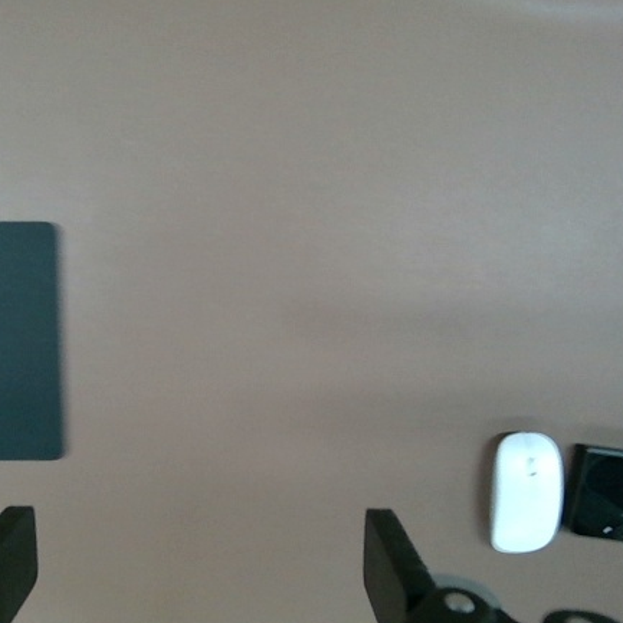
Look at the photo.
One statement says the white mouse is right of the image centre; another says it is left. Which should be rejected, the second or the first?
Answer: the second
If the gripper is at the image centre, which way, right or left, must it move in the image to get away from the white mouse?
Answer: left
